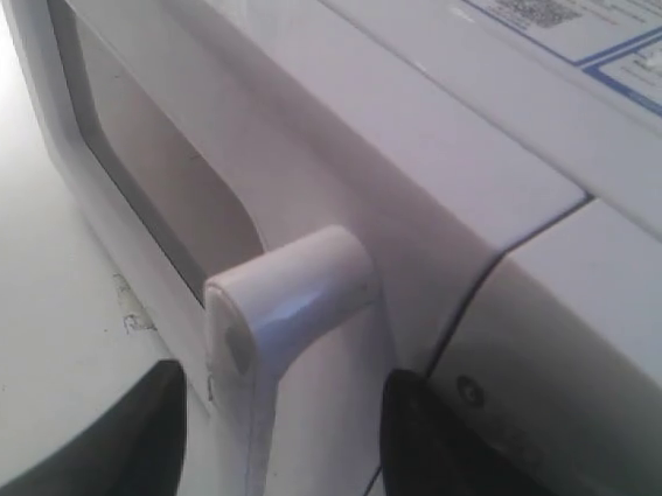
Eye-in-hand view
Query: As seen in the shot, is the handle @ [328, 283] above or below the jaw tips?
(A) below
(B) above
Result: B
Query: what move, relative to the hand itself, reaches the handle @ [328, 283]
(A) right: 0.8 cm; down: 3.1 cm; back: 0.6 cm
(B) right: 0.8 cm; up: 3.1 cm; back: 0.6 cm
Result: B
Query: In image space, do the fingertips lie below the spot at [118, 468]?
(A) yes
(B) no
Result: B
